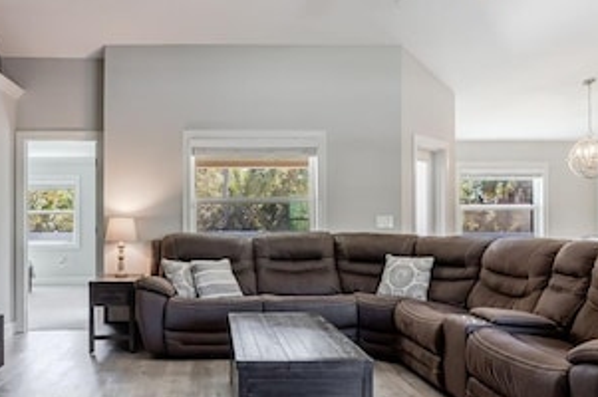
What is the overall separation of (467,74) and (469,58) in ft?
1.33

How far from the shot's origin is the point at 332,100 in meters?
5.84

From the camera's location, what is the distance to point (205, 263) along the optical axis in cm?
499

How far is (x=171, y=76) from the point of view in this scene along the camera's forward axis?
5.54 meters

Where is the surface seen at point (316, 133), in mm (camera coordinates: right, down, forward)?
(148, -675, 5788)

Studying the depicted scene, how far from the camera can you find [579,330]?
341cm

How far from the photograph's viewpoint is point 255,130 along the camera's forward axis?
18.6ft

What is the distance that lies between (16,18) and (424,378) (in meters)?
4.72

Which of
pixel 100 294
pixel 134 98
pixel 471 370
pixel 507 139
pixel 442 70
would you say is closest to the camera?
pixel 471 370

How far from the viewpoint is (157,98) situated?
5.52 metres

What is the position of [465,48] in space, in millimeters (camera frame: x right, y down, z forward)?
(1724, -1590, 6099)

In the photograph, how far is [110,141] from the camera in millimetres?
5396

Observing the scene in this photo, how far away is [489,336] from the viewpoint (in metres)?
3.17

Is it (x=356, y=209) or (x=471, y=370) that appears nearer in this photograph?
(x=471, y=370)

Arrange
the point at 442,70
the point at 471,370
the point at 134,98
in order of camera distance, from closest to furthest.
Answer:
the point at 471,370, the point at 134,98, the point at 442,70

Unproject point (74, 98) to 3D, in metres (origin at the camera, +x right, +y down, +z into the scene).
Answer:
(-2.44, -1.08, 5.55)

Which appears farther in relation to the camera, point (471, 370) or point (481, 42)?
point (481, 42)

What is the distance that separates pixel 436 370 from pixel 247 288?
2.03 meters

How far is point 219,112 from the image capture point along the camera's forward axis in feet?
18.5

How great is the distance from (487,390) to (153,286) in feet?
8.68

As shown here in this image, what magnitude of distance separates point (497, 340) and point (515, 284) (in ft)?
4.25

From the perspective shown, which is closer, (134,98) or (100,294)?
(100,294)

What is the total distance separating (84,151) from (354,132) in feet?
18.0
